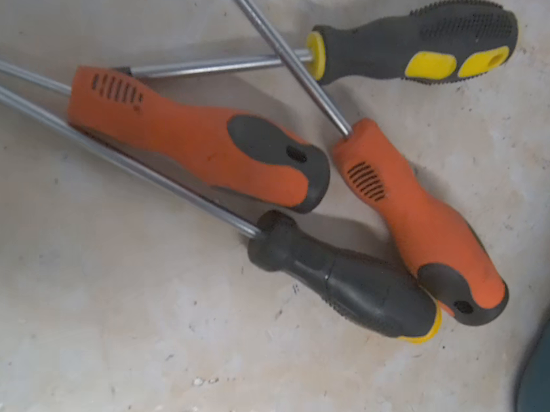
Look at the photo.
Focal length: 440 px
Query: I want to know how far pixel (196,318) is from the camera.
1. 42.9 centimetres 2. 26.3 centimetres 3. 16.1 centimetres 4. 70.0 centimetres
Result: 3. 16.1 centimetres
Query: Let me know the depth of pixel (497,162).
1. 9.3 centimetres 2. 14.1 centimetres 3. 6.1 centimetres 4. 21.5 centimetres
Result: 4. 21.5 centimetres
Query: In three-dimensional space, how far apart are pixel (533,8) and pixel (299,178)?
1. 6.3 centimetres 2. 9.5 centimetres 3. 14.5 centimetres
Result: 3. 14.5 centimetres
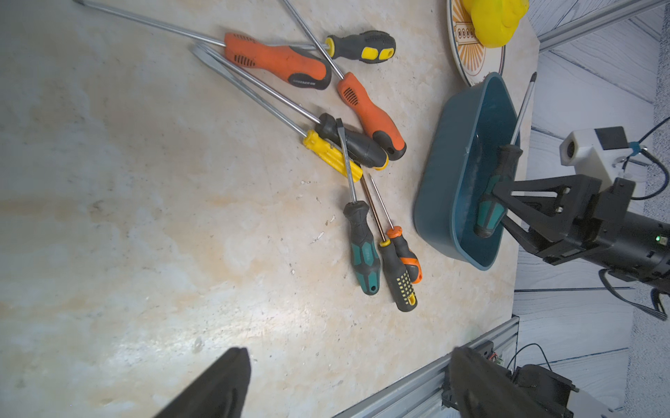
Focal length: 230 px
Query: I want to know how far the screwdriver at pixel (509,160) is from the camera.
1. 16.4 centimetres 2. 9.4 centimetres 3. 5.4 centimetres 4. 28.8 centimetres
Result: 4. 28.8 centimetres
Query: Let me know the depth of the box at pixel (434,174).
1. 30.5 centimetres 2. 6.5 centimetres 3. 14.1 centimetres 4. 65.7 centimetres
Result: 1. 30.5 centimetres
Query: In three-dimensional space, how far apart are the box at pixel (434,174) and the counter at pixel (144,181)?
1. 7.6 centimetres 2. 14.9 centimetres 3. 29.3 centimetres
Result: 3. 29.3 centimetres
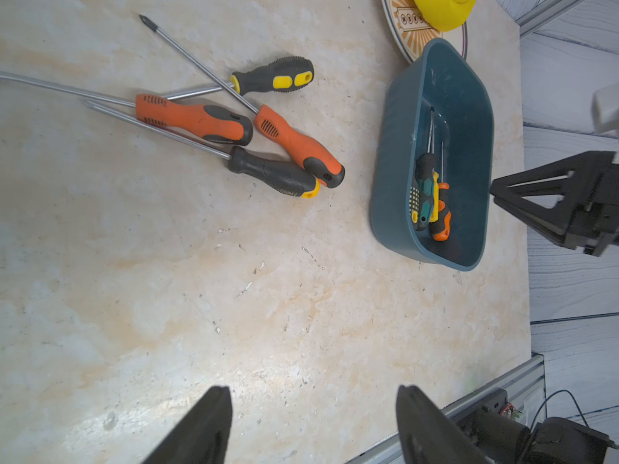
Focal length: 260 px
Query: I want to know how far the yellow cap at pixel (311,189) is from the camera.
1. 51.2 centimetres 2. 25.0 centimetres 3. 12.2 centimetres 4. 5.9 centimetres
Result: 2. 25.0 centimetres
Query: Let me know the depth of pixel (43,408).
1. 15.5 centimetres 2. 33.6 centimetres
Result: 1. 15.5 centimetres
Query: In three-dimensional space, how far apart are the yellow cap at pixel (311,189) and pixel (108,266)?
1. 31.9 centimetres 2. 17.1 centimetres
Result: 2. 17.1 centimetres
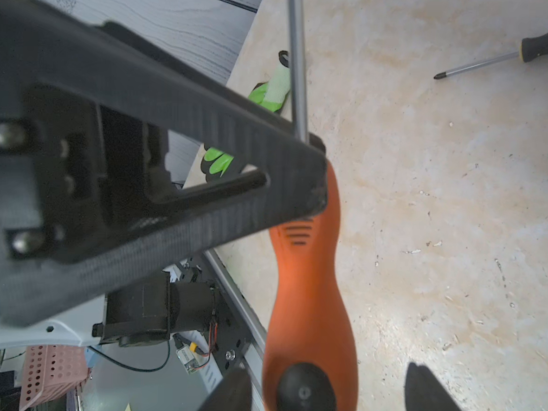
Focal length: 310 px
Query: I want to know how far pixel (317,228) is from the camera.
1. 6.3 centimetres 2. 9.3 centimetres 3. 13.7 centimetres 4. 20.2 centimetres
Result: 2. 9.3 centimetres
Query: Let me know the depth of the orange-handled screwdriver at pixel (307,283).
1. 9.6 centimetres 2. 20.4 centimetres
Result: 1. 9.6 centimetres
Query: In three-dimensional space, how far apart are pixel (534,66) and pixel (317,228)?
1. 44.8 centimetres 2. 25.4 centimetres 3. 140.2 centimetres 4. 79.3 centimetres
Result: 2. 25.4 centimetres
